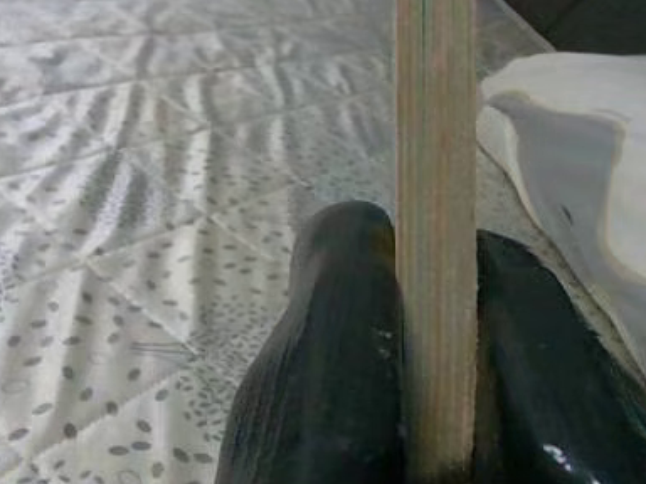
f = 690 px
Which is the more faraway one, the surface at 453,71 or the surface at 603,172?
A: the surface at 603,172
B: the surface at 453,71
-> A
Which is the more faraway one, the surface at 581,131 or the surface at 438,12?
A: the surface at 438,12
B: the surface at 581,131
-> B
Which is the more faraway one, the surface at 79,207 or the surface at 481,395?
A: the surface at 79,207
B: the surface at 481,395
-> A
Along the viewing direction, how far away is the surface at 76,343?
A: 37 cm
B: 21 cm
-> A
In the actual world, the surface at 438,12 is how far from the surface at 581,131?
A: 37 cm
B: 104 cm
C: 52 cm
D: 74 cm
-> C
What distance is there between the surface at 76,343 and the surface at 481,395?
A: 66 cm
B: 33 cm
-> B
How far are the surface at 603,172 and the surface at 453,71 from each other?
A: 48 cm
B: 103 cm
C: 476 cm
D: 222 cm
-> A
